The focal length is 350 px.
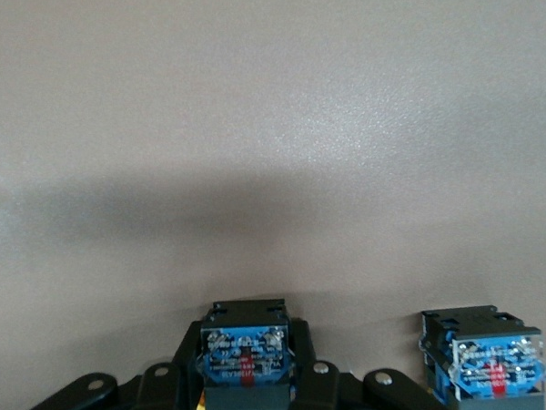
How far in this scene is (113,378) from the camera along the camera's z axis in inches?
4.35

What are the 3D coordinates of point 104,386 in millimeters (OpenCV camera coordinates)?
(-51, 55, 105)

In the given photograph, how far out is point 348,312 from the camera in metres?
0.15

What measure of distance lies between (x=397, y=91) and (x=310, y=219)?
64 mm

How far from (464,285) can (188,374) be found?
0.396 ft

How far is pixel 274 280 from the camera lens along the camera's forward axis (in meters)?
0.15

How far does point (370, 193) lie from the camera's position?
150 mm

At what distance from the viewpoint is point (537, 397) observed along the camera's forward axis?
128mm

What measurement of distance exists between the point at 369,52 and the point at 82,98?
12.0 cm

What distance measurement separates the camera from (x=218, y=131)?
14.7 cm

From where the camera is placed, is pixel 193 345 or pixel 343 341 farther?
pixel 343 341

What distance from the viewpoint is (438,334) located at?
0.14 meters

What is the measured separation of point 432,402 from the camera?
0.10 m

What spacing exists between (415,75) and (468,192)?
0.179ft

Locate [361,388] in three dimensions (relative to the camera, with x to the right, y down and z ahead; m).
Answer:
(0.028, 0.058, 0.110)

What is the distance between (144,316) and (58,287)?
40 millimetres

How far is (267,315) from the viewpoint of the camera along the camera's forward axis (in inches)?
5.63

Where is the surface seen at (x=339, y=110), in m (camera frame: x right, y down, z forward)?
(0.028, -0.039, 0.147)

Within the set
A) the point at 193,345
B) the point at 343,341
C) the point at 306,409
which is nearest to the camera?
the point at 306,409

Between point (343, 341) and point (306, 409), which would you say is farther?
point (343, 341)

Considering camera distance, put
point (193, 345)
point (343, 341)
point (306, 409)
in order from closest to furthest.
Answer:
point (306, 409)
point (193, 345)
point (343, 341)

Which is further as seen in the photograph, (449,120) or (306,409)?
(449,120)

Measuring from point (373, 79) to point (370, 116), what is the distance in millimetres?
15
